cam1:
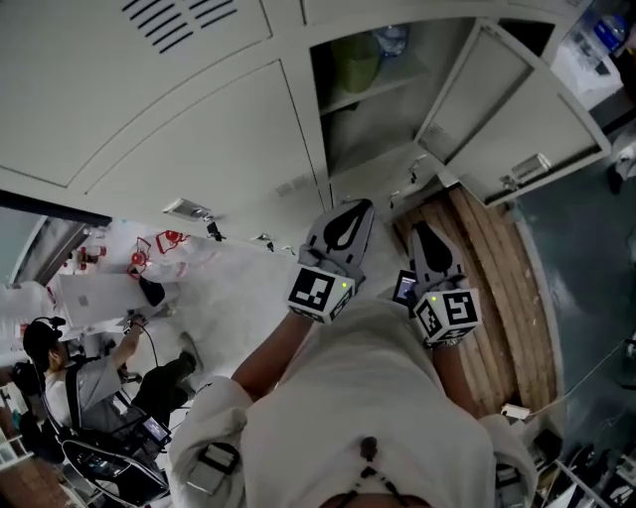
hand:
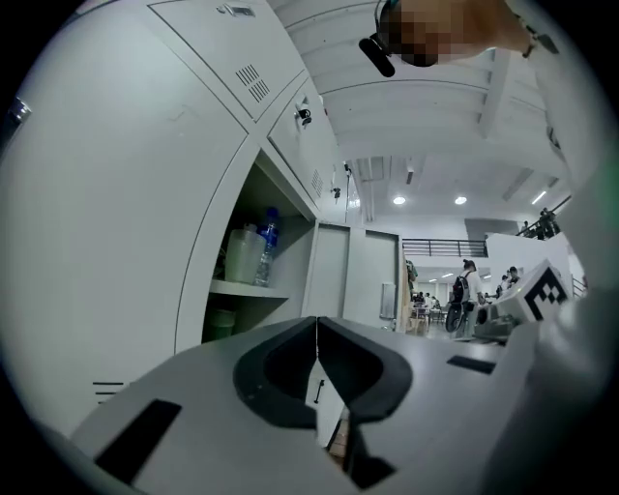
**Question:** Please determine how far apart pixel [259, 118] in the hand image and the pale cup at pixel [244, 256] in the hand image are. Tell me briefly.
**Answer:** roughly 25.1cm

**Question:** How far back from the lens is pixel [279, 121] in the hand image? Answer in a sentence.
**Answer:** That's 23.0cm.

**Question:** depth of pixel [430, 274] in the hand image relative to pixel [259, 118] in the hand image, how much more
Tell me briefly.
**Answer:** Close to 483.9cm.

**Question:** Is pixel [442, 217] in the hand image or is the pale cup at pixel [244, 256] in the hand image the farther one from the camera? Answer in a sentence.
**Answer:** That's pixel [442, 217] in the hand image.

